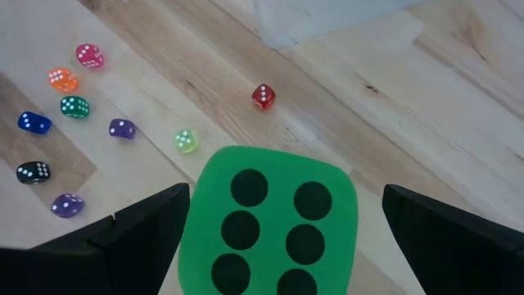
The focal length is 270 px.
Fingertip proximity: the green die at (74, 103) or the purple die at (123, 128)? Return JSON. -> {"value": "purple die"}
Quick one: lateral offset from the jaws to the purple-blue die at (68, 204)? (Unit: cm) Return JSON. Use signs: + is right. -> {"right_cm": -15}
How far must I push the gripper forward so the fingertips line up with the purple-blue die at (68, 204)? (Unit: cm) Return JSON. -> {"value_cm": 7}
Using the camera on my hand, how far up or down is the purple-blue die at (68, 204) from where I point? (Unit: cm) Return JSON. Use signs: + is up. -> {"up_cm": -5}
